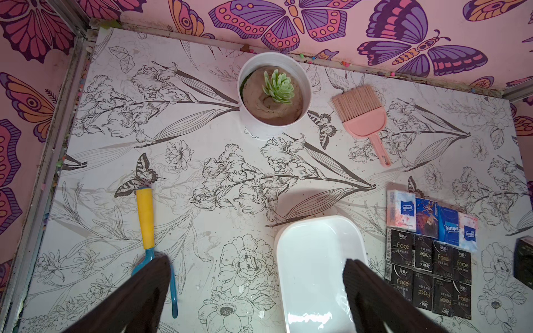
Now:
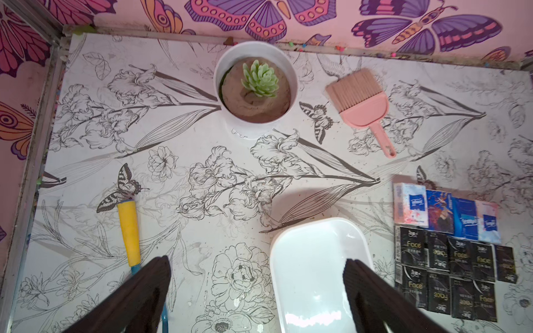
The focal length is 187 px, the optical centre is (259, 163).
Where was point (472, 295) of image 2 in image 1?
[451, 295]
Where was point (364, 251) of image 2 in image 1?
[360, 249]
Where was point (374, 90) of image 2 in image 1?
[374, 105]
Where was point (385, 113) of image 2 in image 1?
[383, 126]
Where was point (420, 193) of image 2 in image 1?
[410, 200]
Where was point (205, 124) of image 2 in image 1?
[220, 122]
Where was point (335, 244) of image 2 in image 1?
[333, 241]
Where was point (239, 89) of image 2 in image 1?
[259, 93]
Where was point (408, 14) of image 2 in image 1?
[408, 40]
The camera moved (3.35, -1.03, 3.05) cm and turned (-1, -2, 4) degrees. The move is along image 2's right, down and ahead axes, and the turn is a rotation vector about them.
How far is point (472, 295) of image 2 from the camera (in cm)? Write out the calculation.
Match in image 1: (451, 295)
Lens distortion: small, but non-square pixels can throw off triangulation
Estimated depth ≈ 34.7 cm
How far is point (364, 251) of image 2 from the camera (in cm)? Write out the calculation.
Match in image 1: (360, 249)
Lens distortion: small, but non-square pixels can throw off triangulation
Estimated depth ≈ 31.3 cm
